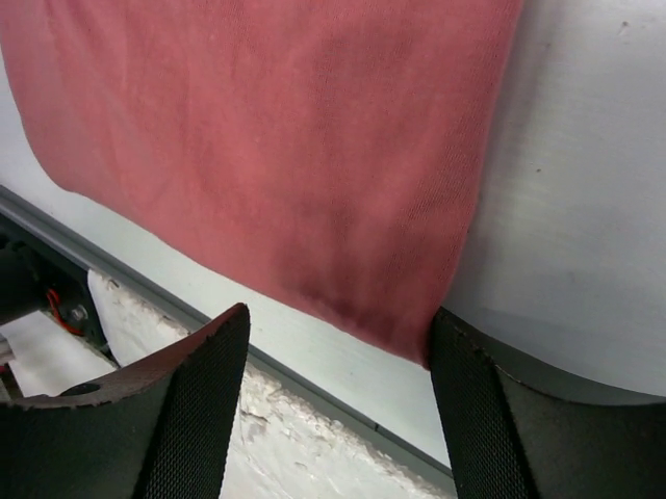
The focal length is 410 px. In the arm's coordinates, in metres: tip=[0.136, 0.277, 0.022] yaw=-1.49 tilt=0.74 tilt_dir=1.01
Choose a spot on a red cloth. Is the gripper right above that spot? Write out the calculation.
Red cloth: pixel (297, 140)
Spot straight below the gripper: (343, 300)
Error right in the image ≈ -0.018 m
Error up in the image ≈ 0.057 m
Image right, in the arm's axes = (cos(yaw), sin(yaw)) = (cos(-1.49), sin(-1.49)) = (0.081, -0.997)
Image up, in the arm's axes = (-sin(yaw), cos(yaw)) = (0.997, 0.081)
Move = error right * image right + error up * image up = -0.018 * (0.081, -0.997) + 0.057 * (0.997, 0.081) = (0.055, 0.023) m
Goal = tip + move = (0.136, 0.277) + (0.055, 0.023) = (0.191, 0.300) m
Distance to move = sqrt(0.055^2 + 0.023^2) = 0.060 m
Lined up (within 0.02 m)? 0.060 >= 0.02, so no
